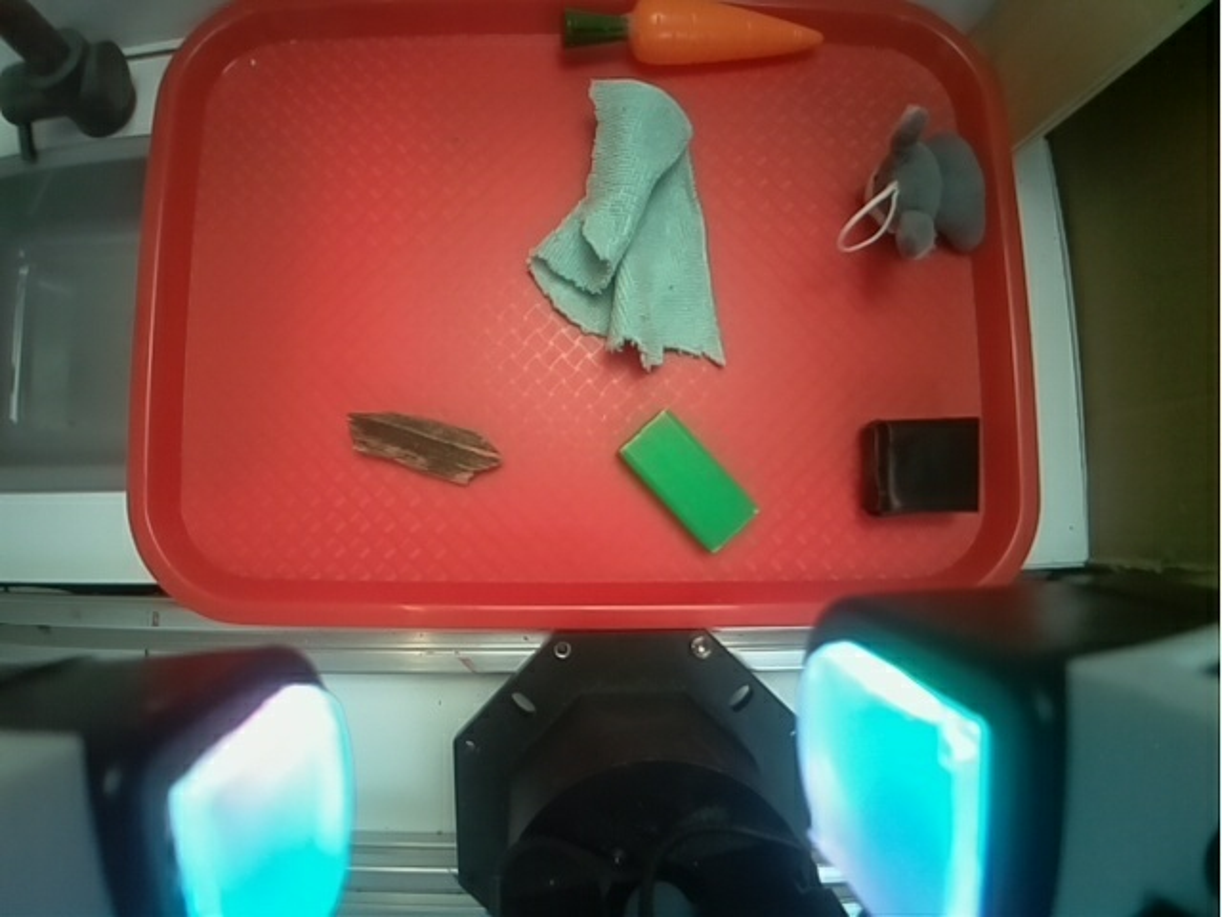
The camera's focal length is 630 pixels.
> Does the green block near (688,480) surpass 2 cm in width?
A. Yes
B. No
A
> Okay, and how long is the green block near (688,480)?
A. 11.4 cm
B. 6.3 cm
B
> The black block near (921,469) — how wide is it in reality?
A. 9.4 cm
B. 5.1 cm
B
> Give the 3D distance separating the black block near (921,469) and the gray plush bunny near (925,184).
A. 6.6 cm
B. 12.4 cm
B
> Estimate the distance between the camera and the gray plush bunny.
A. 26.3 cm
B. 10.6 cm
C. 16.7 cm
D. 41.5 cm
A
